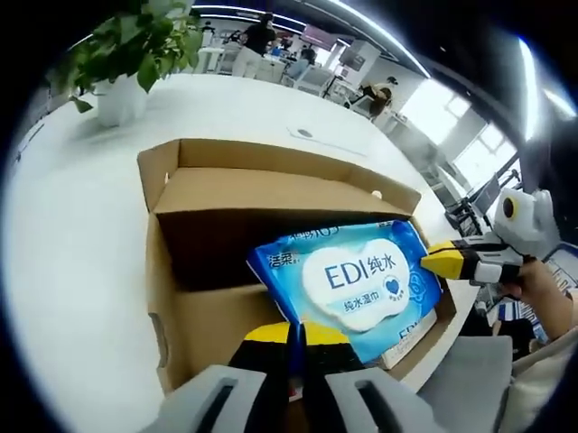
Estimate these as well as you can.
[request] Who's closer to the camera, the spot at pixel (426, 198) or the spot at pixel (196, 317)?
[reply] The spot at pixel (196, 317).
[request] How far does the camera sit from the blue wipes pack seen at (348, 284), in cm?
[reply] 13 cm.
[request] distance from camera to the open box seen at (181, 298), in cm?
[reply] 14 cm.
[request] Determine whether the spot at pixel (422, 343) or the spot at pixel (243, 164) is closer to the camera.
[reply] The spot at pixel (422, 343).
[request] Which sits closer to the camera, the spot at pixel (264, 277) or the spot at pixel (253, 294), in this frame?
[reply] The spot at pixel (264, 277).
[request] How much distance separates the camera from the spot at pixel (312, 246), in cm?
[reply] 14 cm.
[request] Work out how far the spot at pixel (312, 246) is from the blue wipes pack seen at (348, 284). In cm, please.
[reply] 4 cm.
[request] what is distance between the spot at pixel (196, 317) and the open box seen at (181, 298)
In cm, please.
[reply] 2 cm.
